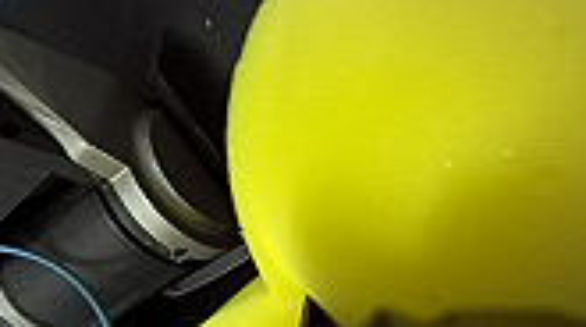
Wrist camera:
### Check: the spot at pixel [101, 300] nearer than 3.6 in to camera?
No.

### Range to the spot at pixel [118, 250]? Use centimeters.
19.5 cm.

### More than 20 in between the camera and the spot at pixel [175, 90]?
No.

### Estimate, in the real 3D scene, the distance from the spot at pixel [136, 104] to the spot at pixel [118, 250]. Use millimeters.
99 mm.

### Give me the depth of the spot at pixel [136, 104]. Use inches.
8.5 in.

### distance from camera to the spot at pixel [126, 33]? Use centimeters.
28.4 cm.

